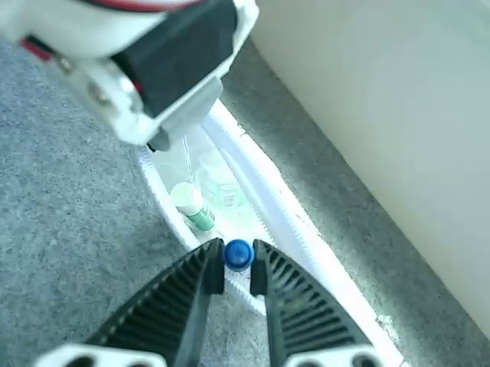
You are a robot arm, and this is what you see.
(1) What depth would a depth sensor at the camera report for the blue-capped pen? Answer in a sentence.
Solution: It's roughly 5.0 in from the lens.
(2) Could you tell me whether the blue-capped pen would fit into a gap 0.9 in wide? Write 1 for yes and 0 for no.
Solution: 1
